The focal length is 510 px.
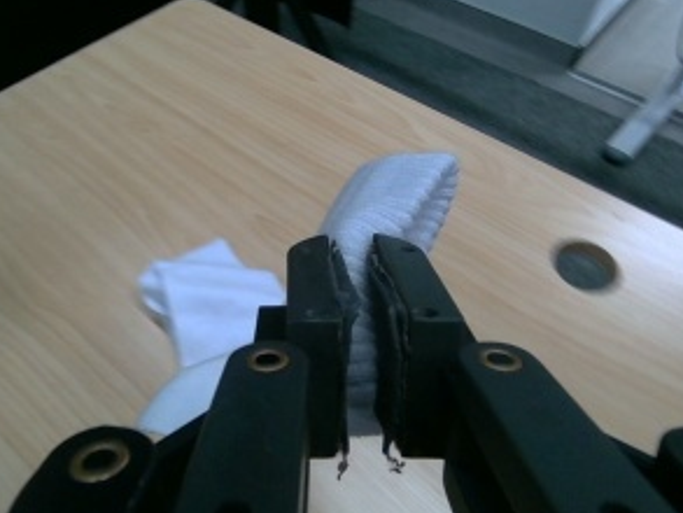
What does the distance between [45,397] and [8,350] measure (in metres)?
0.050

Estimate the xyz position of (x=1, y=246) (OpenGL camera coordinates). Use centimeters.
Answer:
(-27.4, 0.8, -38.8)

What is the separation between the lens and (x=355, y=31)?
1.726 metres

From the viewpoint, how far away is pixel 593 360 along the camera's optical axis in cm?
35.4

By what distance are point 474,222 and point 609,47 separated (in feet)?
5.286

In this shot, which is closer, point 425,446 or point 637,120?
point 425,446

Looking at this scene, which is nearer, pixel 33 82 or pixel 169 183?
pixel 169 183

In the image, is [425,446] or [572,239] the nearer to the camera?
[425,446]

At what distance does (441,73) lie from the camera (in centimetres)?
161.1

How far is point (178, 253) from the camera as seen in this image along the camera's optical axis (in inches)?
15.38

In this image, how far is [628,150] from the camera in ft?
4.473

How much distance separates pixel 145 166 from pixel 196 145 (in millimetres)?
50

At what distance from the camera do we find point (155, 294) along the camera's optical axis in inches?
13.53

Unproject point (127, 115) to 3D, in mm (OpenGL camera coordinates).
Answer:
(-211, 139, -482)

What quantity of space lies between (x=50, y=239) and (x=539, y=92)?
152.2cm

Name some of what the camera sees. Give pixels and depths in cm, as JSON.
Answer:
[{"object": "cuff", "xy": [397, 197], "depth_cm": 13.8}]

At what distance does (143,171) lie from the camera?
1.442ft

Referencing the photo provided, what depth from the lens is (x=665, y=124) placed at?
1491 millimetres
